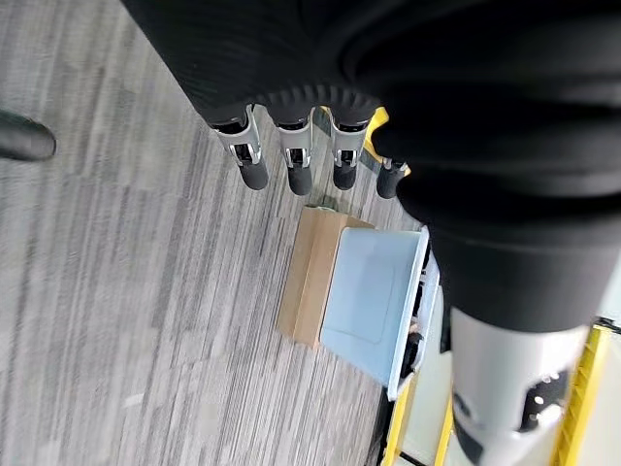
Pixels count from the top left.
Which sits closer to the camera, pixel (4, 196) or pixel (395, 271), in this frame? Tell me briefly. It looks like pixel (4, 196) is nearer.
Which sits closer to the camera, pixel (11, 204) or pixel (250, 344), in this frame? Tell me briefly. It looks like pixel (11, 204) is nearer.
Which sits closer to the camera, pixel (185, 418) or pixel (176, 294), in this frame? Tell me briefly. It looks like pixel (176, 294) is nearer.
